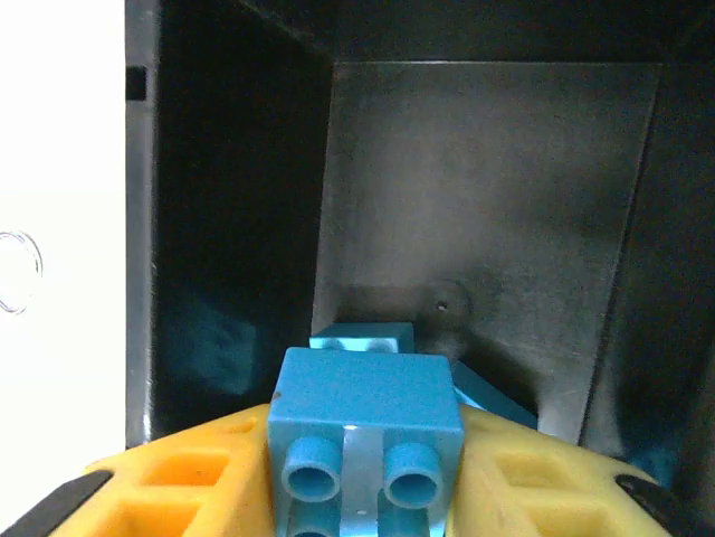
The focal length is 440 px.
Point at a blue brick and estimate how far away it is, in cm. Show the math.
Position in the image: (364, 408)
Edge pixels: (268, 437), (464, 437)
Size in pixels = 464 - 268 = 196 px
Real size ≈ 3.2 cm
Depth = focal length · real size / size in pixels = 440 · 3.2 / 196 = 7.2 cm
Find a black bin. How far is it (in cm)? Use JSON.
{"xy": [492, 190], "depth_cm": 13.8}
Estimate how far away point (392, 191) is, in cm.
15.1
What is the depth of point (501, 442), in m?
0.074
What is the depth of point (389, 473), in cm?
6.9
